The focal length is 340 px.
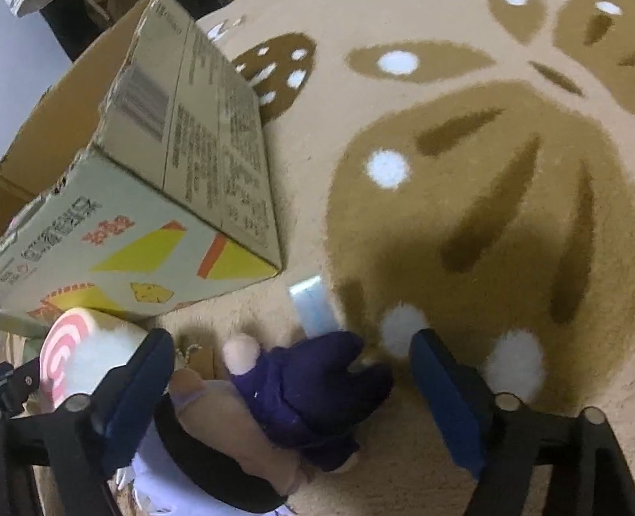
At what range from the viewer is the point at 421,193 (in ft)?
0.480

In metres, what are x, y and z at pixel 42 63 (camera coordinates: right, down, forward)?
(-0.986, -0.696, 0.772)

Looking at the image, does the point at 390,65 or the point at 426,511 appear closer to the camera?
the point at 426,511

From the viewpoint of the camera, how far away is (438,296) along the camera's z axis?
12.8 cm

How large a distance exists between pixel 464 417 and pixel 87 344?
163 mm

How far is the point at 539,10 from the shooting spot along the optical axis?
150 millimetres

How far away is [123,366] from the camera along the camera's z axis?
80 millimetres

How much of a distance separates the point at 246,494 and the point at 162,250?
0.098 meters

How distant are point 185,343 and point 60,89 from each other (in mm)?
198

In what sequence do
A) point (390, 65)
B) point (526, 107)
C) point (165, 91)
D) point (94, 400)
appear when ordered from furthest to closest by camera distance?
point (390, 65) → point (526, 107) → point (165, 91) → point (94, 400)

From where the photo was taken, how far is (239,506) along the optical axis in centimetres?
9.6

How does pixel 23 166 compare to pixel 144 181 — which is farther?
pixel 23 166

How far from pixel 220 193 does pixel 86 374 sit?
0.359ft

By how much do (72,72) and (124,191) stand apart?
16.3cm

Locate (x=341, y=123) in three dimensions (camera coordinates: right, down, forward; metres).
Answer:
(0.014, -0.075, 0.182)

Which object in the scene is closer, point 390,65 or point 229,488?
point 229,488

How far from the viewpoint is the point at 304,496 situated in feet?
0.388

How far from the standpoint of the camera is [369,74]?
188 millimetres

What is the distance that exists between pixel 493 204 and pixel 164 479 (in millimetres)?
164

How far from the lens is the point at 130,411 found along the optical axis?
0.070 m

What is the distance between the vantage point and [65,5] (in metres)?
0.609

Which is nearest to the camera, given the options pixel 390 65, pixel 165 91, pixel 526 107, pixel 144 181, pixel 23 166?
pixel 144 181

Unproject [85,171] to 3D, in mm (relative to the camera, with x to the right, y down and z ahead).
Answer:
(-66, -24, 78)
